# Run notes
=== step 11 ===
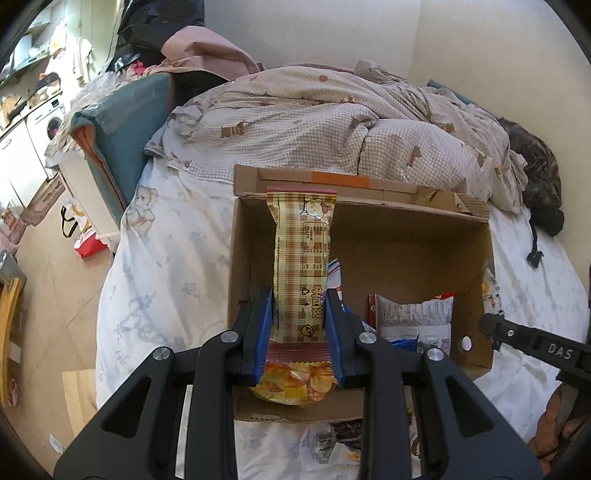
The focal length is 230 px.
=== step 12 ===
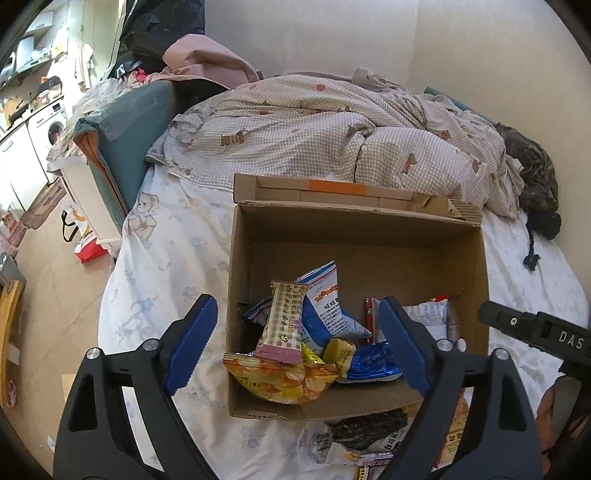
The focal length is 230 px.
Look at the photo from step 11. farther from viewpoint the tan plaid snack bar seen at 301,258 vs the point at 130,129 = point at 130,129
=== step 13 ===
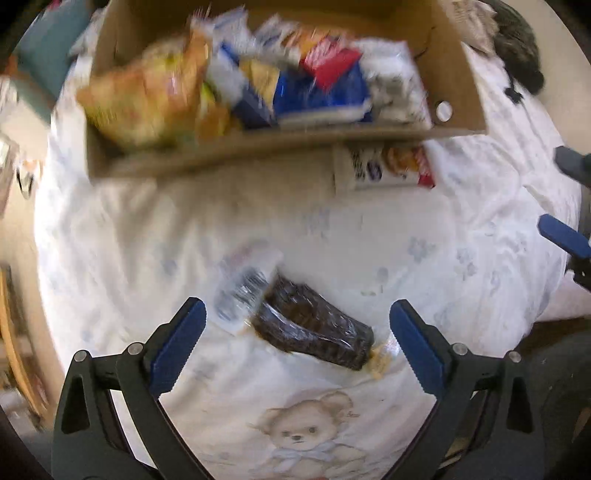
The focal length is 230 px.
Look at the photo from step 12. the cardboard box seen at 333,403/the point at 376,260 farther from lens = point at 376,260
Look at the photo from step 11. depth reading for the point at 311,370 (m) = 0.143
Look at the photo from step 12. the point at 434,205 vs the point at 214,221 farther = point at 214,221
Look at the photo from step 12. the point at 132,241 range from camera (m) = 0.334
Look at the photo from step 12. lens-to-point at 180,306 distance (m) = 0.273
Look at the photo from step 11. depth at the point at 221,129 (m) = 0.494
